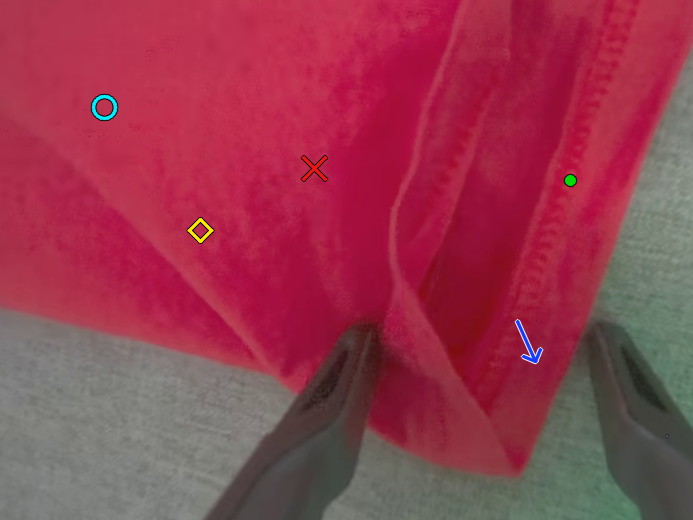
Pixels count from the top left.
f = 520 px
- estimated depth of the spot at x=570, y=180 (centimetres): 8.6
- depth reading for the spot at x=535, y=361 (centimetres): 9.0
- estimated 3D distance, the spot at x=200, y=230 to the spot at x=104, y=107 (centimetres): 3.5
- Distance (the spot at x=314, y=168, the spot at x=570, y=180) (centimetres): 4.8
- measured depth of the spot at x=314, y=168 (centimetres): 10.3
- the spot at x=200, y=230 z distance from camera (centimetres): 11.2
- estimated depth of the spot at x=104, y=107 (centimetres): 12.1
